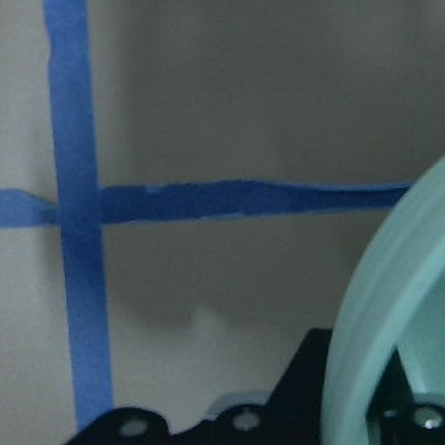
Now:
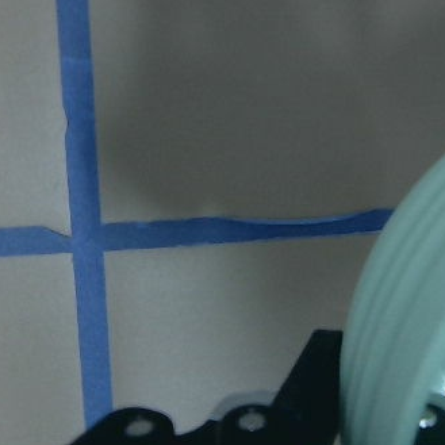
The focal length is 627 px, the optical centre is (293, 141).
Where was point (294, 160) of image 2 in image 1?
[355, 105]
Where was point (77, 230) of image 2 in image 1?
[66, 196]
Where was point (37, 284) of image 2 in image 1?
[12, 267]
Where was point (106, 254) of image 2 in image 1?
[104, 228]
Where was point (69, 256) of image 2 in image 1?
[56, 229]
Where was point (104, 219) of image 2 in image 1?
[102, 182]
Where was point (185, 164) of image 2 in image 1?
[211, 108]
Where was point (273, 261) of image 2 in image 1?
[325, 239]
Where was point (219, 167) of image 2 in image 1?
[256, 112]
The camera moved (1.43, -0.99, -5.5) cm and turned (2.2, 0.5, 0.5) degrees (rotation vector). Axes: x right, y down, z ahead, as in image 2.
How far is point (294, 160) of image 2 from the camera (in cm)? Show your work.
Same point in image 1: (355, 105)
Lens distortion: small
With the camera's turn undone = (355, 105) rotated by (-2.2, -0.5, -0.5) degrees = (349, 129)
Shift in x = 349 − 294 = 55 px
Pixels from centre = 349 − 293 = 56 px
Depth = (focal length × move right − pixels from centre × move ahead) / shift = (627 × 1.43 − 56 × (-5.5)) / 55 = (896.61 − (-308)) / 55 = 1204.61 / 55 = 21.9 cm
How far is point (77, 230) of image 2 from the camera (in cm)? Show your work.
Same point in image 1: (66, 196)
Lens distortion: small
With the camera's turn undone = (66, 196) rotated by (-2.2, -0.5, -0.5) degrees = (59, 223)
Shift in x = 59 − 77 = -18 px
Pixels from centre = 59 − 293 = -234 px
Depth = (focal length × move right − pixels from centre × move ahead) / shift = (627 × 1.43 − (-234) × (-5.5)) / (-18) = (896.61 − 1287) / (-18) = -390.39 / (-18) = 21.7 cm
